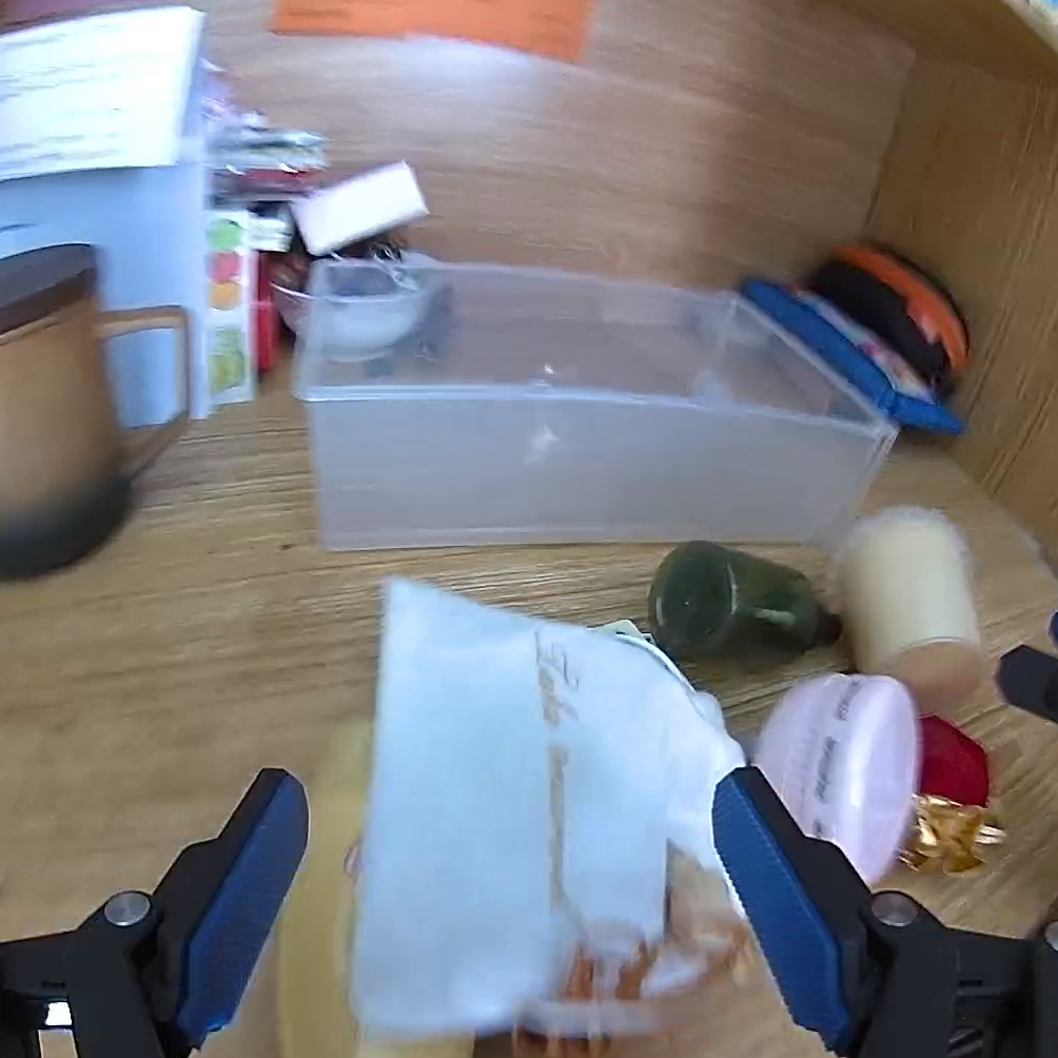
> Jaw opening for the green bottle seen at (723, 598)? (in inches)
1.5in
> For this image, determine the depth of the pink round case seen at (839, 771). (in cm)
14.4cm
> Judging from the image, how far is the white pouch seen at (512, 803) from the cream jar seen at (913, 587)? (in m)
0.174m
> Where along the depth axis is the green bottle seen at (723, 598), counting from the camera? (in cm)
21.8cm
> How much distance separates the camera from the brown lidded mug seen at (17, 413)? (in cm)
16.4cm
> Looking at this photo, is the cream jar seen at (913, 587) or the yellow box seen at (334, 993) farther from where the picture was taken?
the cream jar
